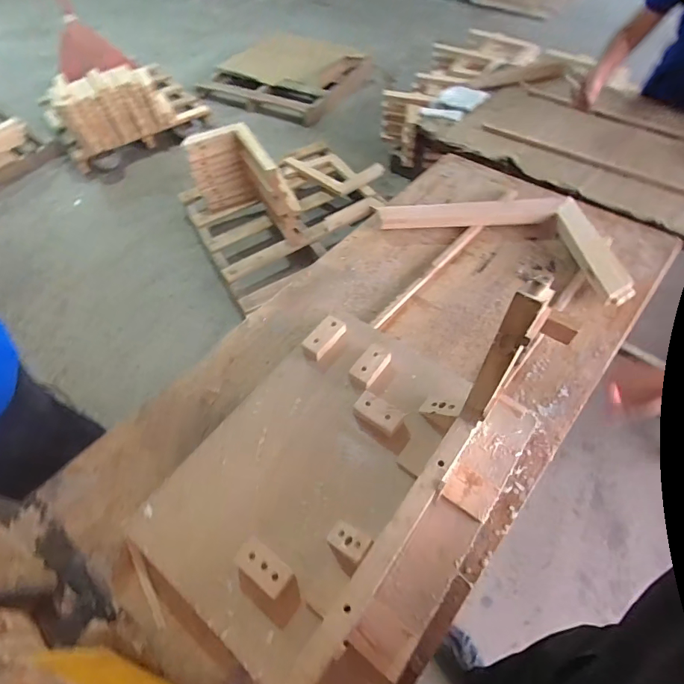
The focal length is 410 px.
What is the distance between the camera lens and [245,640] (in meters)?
0.522

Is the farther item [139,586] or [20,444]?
[20,444]

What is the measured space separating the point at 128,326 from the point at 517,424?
1905 mm

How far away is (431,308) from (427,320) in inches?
1.38

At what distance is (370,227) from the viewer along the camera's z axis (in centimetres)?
101.6

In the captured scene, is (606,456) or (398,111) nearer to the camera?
(606,456)

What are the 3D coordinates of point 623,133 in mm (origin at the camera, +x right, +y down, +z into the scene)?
(901, -667, 1325)

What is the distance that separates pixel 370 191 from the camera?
235.7 cm

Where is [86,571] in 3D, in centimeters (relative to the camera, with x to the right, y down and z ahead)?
(-37.8, 33.9, 61.2)

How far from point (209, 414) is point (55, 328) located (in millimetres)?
1748

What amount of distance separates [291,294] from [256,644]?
0.607 m

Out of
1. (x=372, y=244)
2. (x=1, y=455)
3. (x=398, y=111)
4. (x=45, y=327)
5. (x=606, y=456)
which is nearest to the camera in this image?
(x=1, y=455)

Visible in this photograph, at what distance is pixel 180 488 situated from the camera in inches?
25.01

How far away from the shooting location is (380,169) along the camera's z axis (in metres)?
2.416

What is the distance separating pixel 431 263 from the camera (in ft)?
3.072

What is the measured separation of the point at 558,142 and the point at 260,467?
1294 mm

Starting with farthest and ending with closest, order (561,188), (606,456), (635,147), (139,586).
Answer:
(606,456), (635,147), (561,188), (139,586)

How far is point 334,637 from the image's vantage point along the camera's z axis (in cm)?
47.4

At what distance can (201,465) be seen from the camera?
0.656 metres

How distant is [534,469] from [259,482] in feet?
1.441

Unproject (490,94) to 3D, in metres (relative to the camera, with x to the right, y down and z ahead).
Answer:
(0.525, -0.877, 1.468)

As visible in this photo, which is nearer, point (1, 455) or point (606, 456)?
point (1, 455)

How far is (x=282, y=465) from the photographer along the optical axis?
25.75 inches
